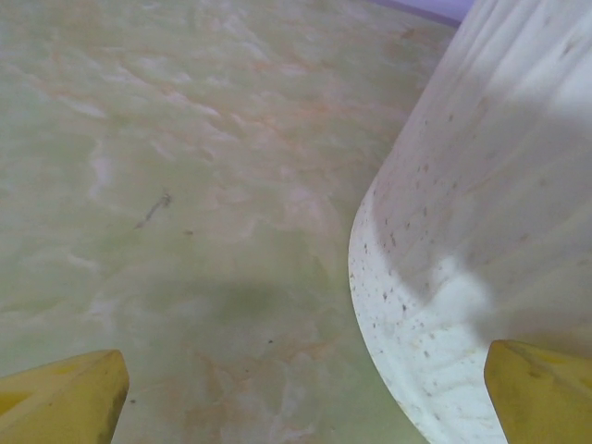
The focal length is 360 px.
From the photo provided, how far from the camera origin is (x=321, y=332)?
0.181 m

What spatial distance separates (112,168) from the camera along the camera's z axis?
20.0cm

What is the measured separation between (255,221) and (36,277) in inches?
4.21

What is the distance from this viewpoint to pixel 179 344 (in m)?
0.162

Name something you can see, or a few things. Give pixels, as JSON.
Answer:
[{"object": "bin wall", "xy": [481, 203]}]

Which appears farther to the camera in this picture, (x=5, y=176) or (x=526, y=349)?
(x=5, y=176)

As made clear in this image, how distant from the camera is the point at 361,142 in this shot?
26.1cm

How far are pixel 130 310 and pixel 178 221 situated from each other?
0.170 feet

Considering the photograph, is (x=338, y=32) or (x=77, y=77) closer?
(x=77, y=77)

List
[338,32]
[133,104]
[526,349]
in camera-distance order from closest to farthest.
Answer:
[526,349] < [133,104] < [338,32]

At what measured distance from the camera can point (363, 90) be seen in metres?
0.296

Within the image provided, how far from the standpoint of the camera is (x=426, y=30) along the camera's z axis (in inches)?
14.91

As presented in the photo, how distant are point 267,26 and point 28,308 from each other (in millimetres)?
274

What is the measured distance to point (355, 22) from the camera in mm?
351

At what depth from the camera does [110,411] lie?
87 millimetres

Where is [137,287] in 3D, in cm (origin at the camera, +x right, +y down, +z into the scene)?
(-7.6, 3.1, 17.0)

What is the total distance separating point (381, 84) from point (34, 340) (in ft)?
0.959

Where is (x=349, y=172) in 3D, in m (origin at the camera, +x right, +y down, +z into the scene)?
(0.034, -0.034, 0.243)
